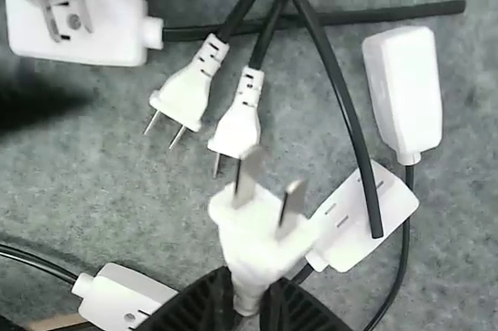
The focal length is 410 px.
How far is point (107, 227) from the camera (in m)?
0.214
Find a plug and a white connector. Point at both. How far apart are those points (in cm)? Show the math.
Plug: at (265, 234), depth ~ 10.6 cm
White connector: at (121, 296), depth ~ 20.8 cm
Gap in the image plane ~ 8.3 cm
Depth gap = 20.8 - 10.6 = 10.2 cm
Distance = sqrt(gap in the image plane**2 + depth gap**2) = sqrt(8.3**2 + 10.2**2) = 13.2 cm
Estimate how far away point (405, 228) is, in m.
0.215
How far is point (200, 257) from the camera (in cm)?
22.1
